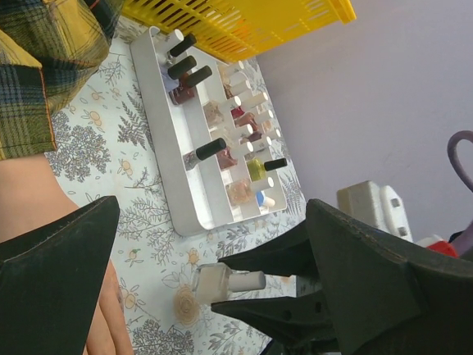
Could the fingertips reach the round white cap at (252, 280) only by traveling more than 70 mm in a straight line?
1. Yes
2. No
1
With the camera as the reference point, is the white tray at (210, 207) closer or farther than the round white cap at (252, 280)?
1. farther
2. closer
1
To head to the white tray at (210, 207), should the round white cap at (252, 280) move down or up in the image?
1. down
2. up
2
